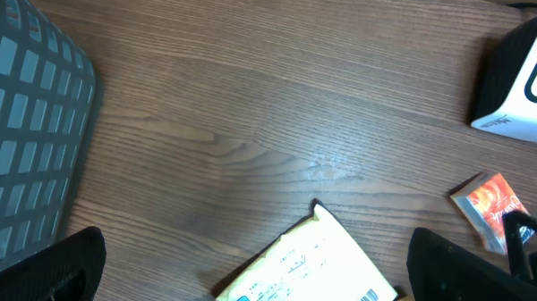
Operator: Given the wrist camera frame, should the end effector be moved up or down to point directly at the pale yellow pouch seen at <323, 265>?
Robot: Down
Operator: Teleop check — nudging the hand 8.9 cm forward, would it still be short of the pale yellow pouch seen at <323, 265>?
Robot: Yes
Operator: How far must I translate sideways so my jaws align with the pale yellow pouch seen at <323, 265>, in centimeters?
Robot: 7.9 cm to the right
